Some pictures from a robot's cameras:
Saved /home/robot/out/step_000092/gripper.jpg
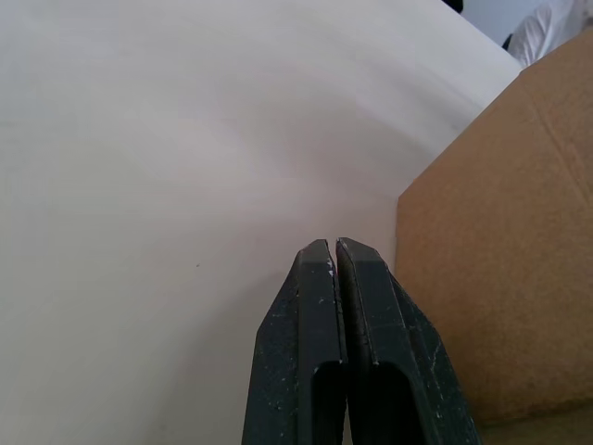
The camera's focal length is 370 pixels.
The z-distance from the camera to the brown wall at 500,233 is nine centimetres.
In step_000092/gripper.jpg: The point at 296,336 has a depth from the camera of six centimetres.
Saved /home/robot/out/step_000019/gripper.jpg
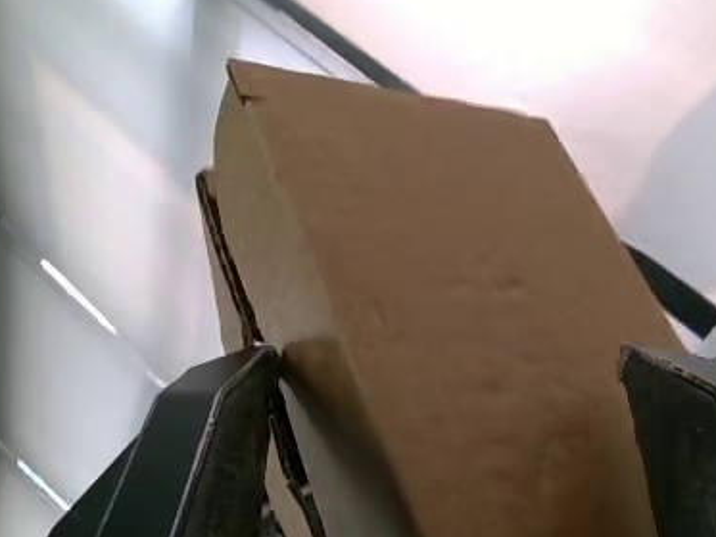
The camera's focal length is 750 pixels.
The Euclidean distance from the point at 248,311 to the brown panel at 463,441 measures five centimetres.
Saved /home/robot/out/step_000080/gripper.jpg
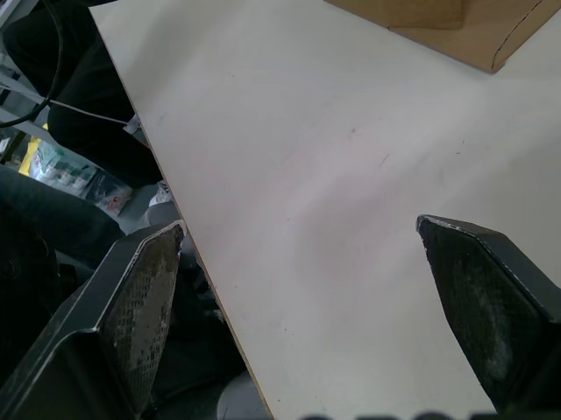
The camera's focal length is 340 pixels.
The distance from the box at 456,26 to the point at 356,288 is fourteen centimetres.
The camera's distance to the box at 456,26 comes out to eighteen centimetres.
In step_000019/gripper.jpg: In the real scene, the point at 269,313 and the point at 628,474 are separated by six centimetres, point to point.
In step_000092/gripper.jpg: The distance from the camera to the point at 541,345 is six centimetres.
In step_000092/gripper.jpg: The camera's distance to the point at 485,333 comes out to eight centimetres.
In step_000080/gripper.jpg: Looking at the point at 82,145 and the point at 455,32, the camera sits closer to the point at 455,32.
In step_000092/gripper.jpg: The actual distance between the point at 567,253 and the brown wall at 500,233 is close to two centimetres.
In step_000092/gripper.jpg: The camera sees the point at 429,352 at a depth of six centimetres.
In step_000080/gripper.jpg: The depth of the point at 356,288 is sixteen centimetres.
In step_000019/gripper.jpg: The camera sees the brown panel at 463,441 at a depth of nine centimetres.
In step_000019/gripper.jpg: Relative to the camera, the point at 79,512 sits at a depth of seven centimetres.
